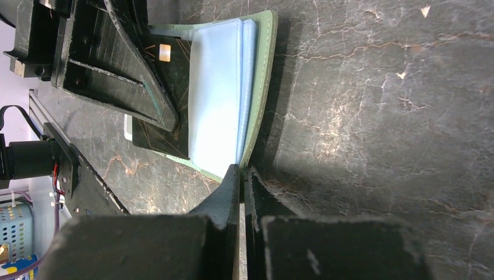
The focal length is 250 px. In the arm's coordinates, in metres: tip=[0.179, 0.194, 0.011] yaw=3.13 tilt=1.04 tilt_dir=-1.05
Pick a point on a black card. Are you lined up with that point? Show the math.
Black card: at (167, 49)
Going straight down, the gripper lands at: (251, 167)
Error right in the picture ≈ -0.059 m
Error up in the picture ≈ 0.078 m
Picture right, in the arm's axes = (cos(yaw), sin(yaw)) = (cos(3.13), sin(3.13)) = (-1.000, 0.012)
Picture up, in the arm's axes = (-sin(yaw), cos(yaw)) = (-0.012, -1.000)
Move = error right * picture right + error up * picture up = -0.059 * (-1.000, 0.012) + 0.078 * (-0.012, -1.000) = (0.058, -0.079) m
New position = tip + move = (0.179, 0.194) + (0.058, -0.079) = (0.237, 0.115) m
Distance to move = sqrt(0.058^2 + (-0.079)^2) = 0.098 m
Lined up (within 0.02 m)? 0.098 >= 0.02, so no
